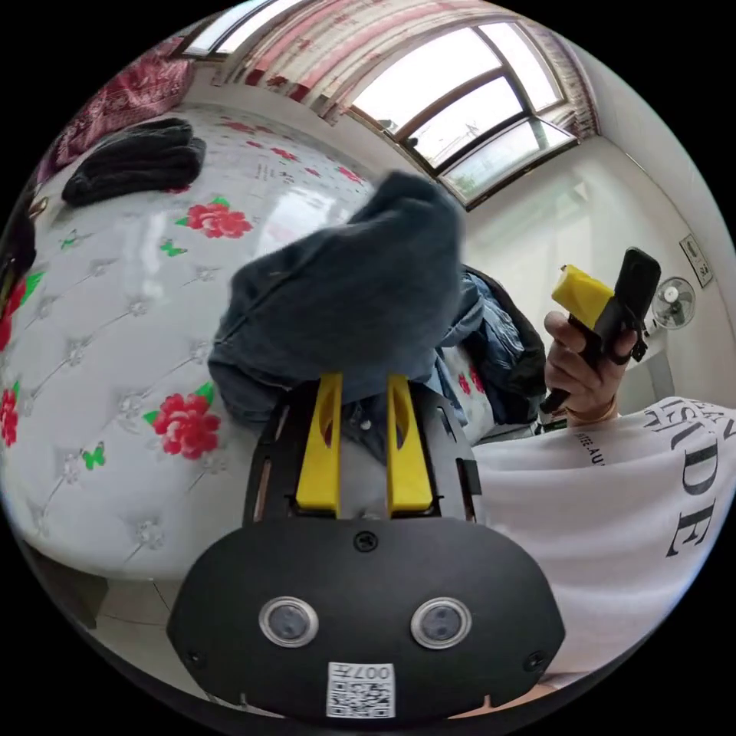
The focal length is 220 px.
Question: How far off is the spot at (210, 389) from whoever took this picture? Measure in centimetres.
Answer: Approximately 26.3 cm.

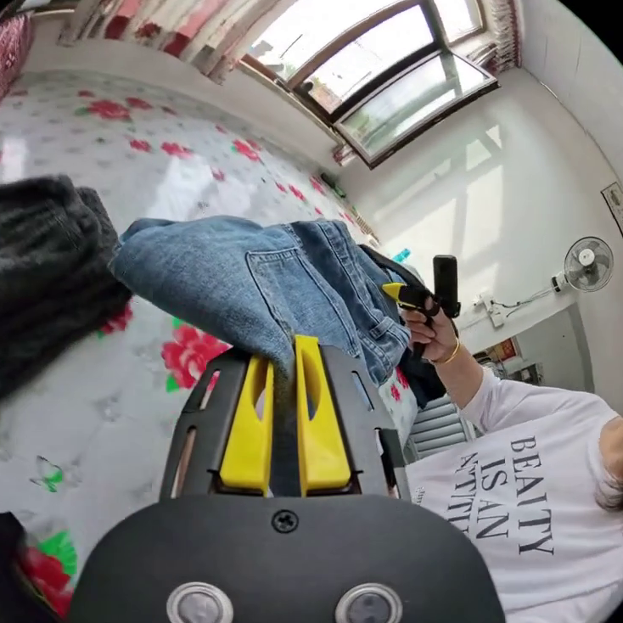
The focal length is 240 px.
Question: How far off is the spot at (301, 207) from whoever took this picture? Measure in centimetres.
Answer: Approximately 142.7 cm.

